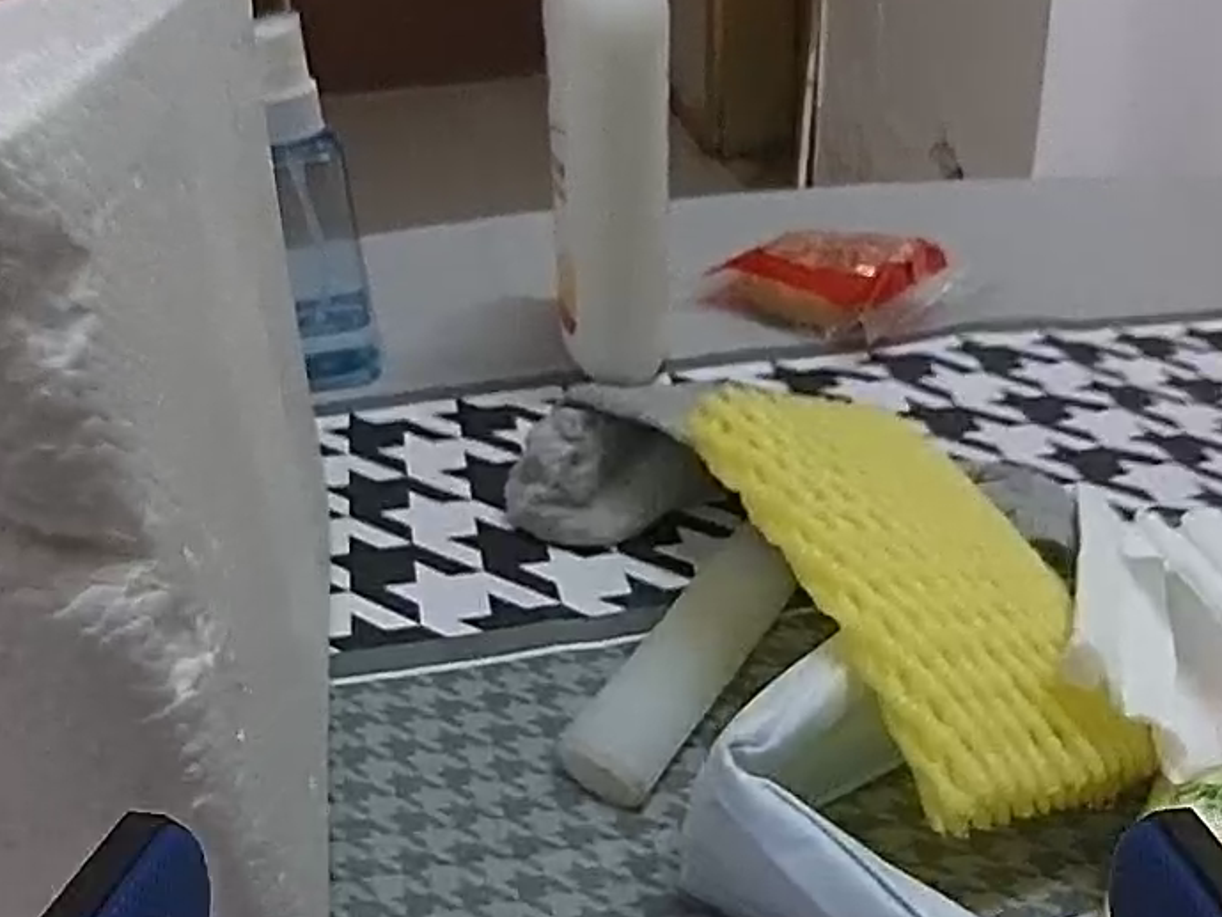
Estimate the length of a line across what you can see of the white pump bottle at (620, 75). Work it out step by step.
Real span ≈ 3.6 cm
Edges: (549, 80), (668, 72)
Span in pixels = sqrt((668 - 549)^2 + (80 - 72)^2) = 119 px
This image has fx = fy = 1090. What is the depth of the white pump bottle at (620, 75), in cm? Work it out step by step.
Depth = focal length * real span / span in pixels = 1090 * 3.6 / 119 = 33.0 cm
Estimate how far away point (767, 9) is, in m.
2.644
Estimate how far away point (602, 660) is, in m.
0.261
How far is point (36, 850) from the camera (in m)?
0.134
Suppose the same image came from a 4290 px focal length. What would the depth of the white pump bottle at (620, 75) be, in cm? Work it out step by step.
Depth = focal length * real span / span in pixels = 4290 * 3.6 / 119 = 129.8 cm
